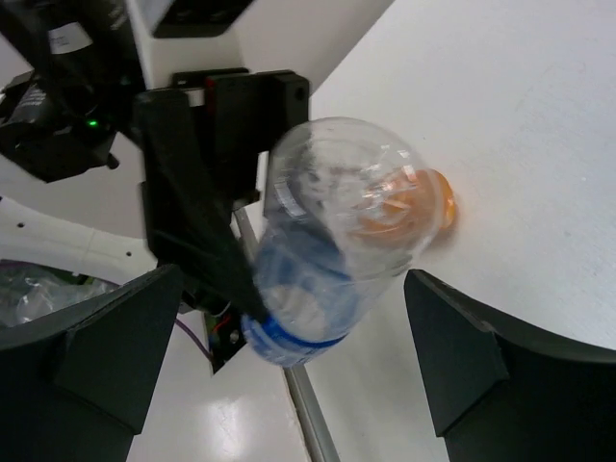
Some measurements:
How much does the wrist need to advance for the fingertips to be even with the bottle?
About 22 millimeters.
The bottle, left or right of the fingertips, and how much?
Right by 24 millimeters.
